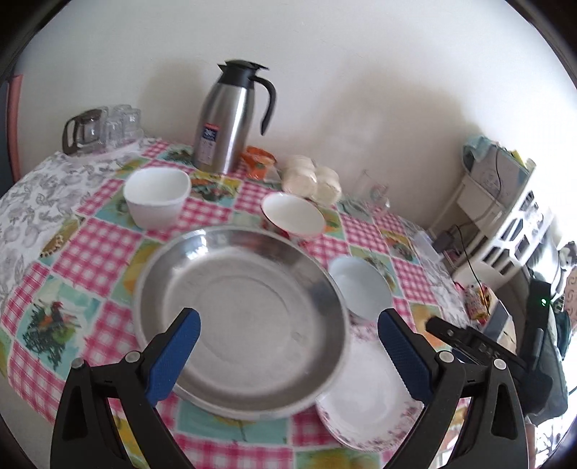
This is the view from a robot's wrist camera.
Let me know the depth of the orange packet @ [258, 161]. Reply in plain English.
The orange packet @ [258, 161] lies at roughly 505 millimeters from the camera.
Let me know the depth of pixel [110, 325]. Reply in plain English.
Pixel [110, 325] lies at roughly 185 millimeters from the camera.
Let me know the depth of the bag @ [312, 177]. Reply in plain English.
The bag @ [312, 177] lies at roughly 490 millimeters from the camera.
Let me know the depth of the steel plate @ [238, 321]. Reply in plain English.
The steel plate @ [238, 321] lies at roughly 231 millimeters from the camera.
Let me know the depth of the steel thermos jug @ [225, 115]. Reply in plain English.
The steel thermos jug @ [225, 115] lies at roughly 401 millimeters from the camera.
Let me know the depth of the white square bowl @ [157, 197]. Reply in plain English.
The white square bowl @ [157, 197] lies at roughly 347 millimeters from the camera.
